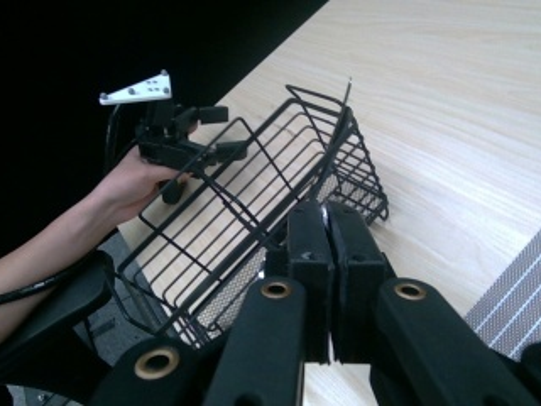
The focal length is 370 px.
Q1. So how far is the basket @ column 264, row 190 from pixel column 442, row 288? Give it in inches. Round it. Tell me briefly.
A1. ~9 inches

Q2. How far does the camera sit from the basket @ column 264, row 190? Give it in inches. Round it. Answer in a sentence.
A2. I'd say 18 inches.

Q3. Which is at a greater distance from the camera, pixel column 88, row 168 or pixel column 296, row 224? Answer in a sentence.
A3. Pixel column 88, row 168 lies farther out.

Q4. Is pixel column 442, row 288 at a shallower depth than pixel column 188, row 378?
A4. nope

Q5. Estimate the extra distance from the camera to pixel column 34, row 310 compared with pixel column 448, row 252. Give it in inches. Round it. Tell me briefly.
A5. Approximately 5 inches.

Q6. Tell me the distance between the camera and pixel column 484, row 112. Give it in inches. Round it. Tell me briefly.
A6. 15 inches.

